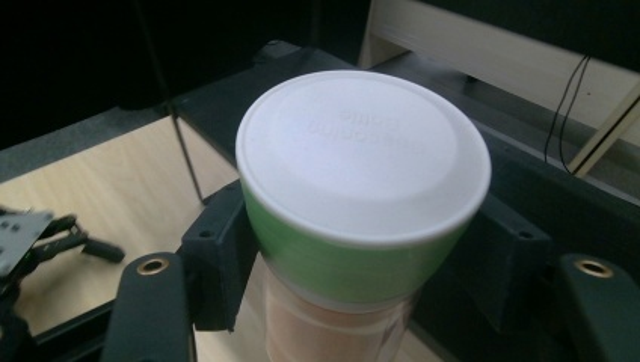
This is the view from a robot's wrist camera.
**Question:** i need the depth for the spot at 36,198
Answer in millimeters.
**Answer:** 430 mm

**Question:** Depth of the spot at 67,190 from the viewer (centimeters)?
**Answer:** 44 cm

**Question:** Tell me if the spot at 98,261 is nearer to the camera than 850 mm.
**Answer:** yes

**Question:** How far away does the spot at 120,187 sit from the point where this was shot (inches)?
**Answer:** 18 in

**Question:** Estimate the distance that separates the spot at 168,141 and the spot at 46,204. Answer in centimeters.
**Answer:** 18 cm

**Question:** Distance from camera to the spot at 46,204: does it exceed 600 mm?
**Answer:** no

